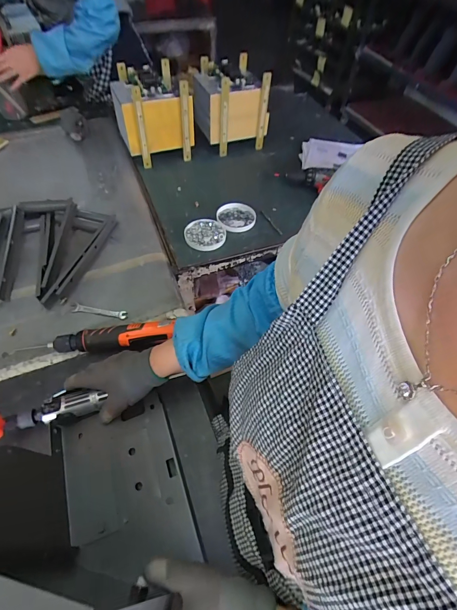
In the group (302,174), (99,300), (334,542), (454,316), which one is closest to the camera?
(454,316)

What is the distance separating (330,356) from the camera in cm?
22.4

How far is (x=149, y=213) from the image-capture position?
906 millimetres

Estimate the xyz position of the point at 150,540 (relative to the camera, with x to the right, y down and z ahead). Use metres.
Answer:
(-0.105, 0.318, 0.433)

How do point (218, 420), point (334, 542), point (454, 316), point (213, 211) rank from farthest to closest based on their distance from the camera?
point (213, 211) → point (218, 420) → point (334, 542) → point (454, 316)

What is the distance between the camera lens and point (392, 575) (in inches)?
6.70

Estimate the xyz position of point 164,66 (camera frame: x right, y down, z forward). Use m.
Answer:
(-0.221, -0.827, 1.114)

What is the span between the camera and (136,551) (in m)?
0.425

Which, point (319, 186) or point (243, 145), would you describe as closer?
point (319, 186)

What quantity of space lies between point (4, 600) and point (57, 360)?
1.462 ft

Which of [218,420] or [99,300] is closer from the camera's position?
[218,420]

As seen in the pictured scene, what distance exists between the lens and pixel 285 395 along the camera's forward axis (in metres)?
0.249

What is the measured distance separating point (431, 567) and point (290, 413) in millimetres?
111

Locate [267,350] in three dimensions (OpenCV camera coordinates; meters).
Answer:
(0.033, 0.039, 0.276)

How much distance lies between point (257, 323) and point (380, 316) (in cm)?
24.7

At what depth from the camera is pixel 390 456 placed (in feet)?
0.595

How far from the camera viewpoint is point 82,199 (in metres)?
0.906

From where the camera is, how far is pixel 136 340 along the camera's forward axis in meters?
0.583

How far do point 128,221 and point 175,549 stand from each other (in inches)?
28.75

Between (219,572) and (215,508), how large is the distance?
6.79 inches

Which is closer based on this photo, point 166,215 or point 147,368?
point 147,368

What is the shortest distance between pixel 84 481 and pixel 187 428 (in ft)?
0.546

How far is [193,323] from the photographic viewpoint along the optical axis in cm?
46.9
